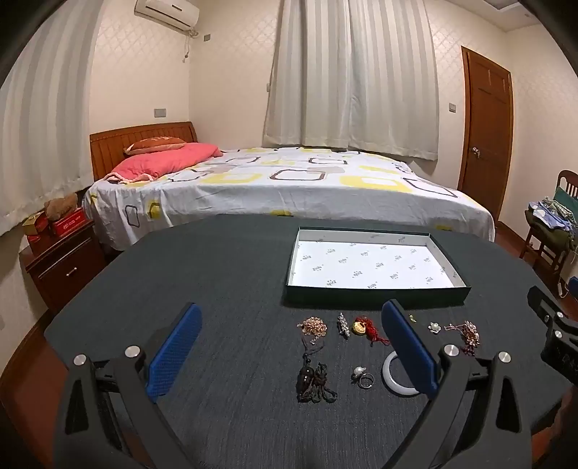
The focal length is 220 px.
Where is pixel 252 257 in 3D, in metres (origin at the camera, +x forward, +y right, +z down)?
(0.458, -0.082, 0.031)

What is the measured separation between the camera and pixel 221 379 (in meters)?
0.213

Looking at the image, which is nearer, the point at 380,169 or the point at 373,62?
the point at 380,169

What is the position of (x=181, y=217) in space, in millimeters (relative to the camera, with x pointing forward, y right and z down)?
(782, -427, -98)

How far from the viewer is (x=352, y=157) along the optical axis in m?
1.505

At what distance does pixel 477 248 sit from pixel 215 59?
257.1cm

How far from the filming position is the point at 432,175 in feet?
5.932

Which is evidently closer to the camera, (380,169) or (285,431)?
(285,431)

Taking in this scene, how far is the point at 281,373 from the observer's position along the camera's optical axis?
22.6 centimetres

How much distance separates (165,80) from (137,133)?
0.695 m

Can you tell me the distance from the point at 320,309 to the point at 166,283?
0.286 m

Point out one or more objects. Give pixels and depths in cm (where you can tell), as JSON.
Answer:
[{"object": "rose-gold chain", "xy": [312, 325]}, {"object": "dark cord pendant", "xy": [314, 382]}, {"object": "white bangle", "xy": [389, 379]}, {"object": "wooden nightstand", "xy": [61, 263]}, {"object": "pearl ring", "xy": [362, 375]}, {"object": "bed", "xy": [289, 180], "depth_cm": 79.1}]

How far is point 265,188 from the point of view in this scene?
0.724 meters

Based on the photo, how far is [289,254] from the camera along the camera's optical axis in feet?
1.535

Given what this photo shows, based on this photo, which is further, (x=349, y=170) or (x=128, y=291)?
(x=349, y=170)

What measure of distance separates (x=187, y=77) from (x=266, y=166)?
179.7 centimetres

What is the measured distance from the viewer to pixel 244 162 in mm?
1243

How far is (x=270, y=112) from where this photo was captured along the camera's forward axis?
5.873ft
